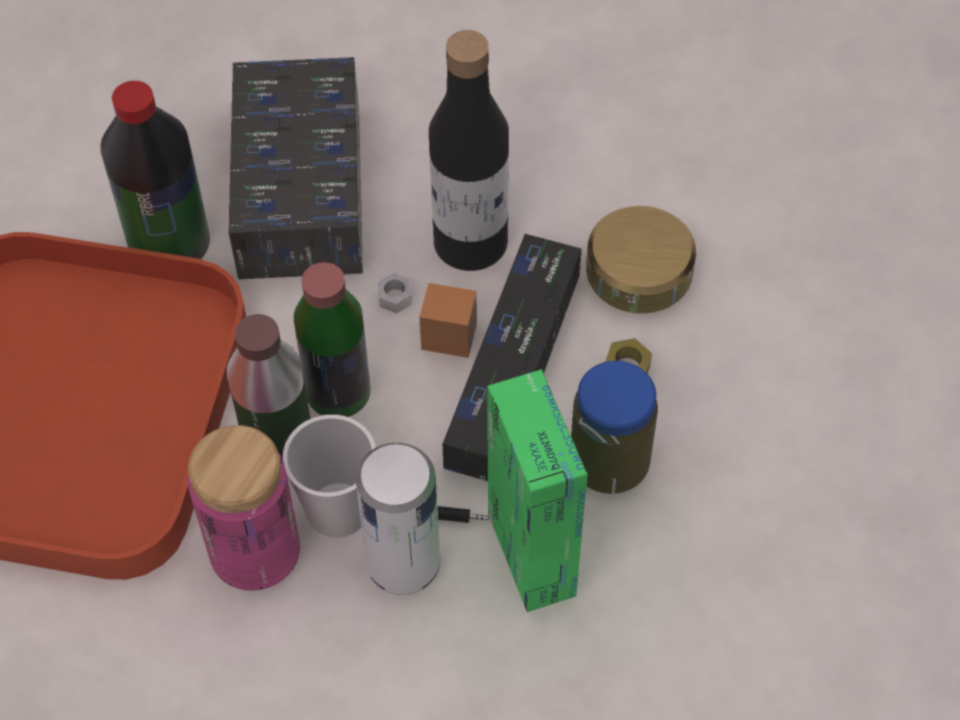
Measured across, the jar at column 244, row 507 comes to 0.2 ft.
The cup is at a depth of 4.4 ft.
